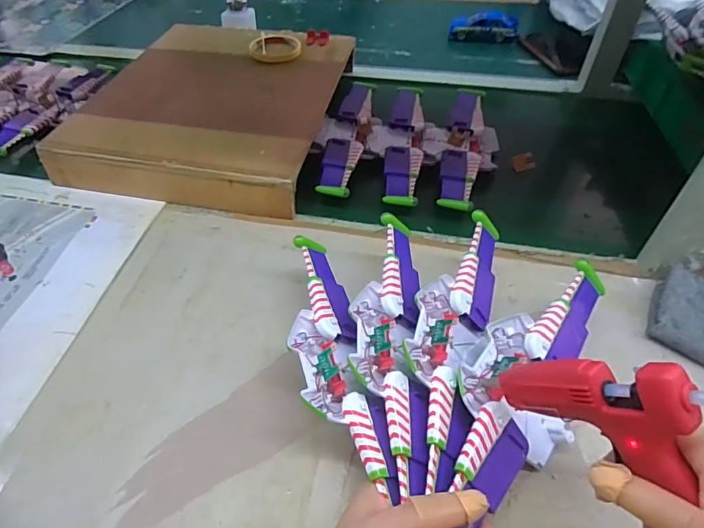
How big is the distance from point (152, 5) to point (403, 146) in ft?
4.509

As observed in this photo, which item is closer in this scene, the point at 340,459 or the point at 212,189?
the point at 340,459

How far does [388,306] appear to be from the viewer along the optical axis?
435mm

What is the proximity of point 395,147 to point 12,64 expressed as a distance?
773 millimetres

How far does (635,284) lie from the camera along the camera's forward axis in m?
0.549

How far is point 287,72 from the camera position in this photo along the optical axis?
2.521 ft

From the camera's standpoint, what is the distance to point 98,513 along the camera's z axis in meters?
0.361

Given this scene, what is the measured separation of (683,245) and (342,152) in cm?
40.7

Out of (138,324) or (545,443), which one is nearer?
(545,443)

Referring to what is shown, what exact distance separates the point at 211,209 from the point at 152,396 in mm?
278

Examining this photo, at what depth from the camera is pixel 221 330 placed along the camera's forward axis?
490 mm

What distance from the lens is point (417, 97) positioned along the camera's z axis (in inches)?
31.54

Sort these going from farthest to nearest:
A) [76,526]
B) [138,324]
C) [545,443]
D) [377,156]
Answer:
[377,156], [138,324], [545,443], [76,526]

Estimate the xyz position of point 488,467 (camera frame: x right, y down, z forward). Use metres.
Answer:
(0.098, 0.149, 0.365)

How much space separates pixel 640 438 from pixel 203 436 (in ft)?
1.058

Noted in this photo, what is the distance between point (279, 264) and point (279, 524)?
28.3cm

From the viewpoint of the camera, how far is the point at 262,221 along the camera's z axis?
0.612m

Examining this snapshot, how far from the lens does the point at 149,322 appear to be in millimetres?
491

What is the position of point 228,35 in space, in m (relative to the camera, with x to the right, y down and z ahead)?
(-0.232, -0.426, 0.879)

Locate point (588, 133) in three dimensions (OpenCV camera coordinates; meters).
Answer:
(0.426, -0.239, 0.928)

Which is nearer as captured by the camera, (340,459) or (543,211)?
(340,459)

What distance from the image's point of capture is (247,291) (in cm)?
53.2

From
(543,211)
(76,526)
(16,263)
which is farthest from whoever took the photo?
(543,211)
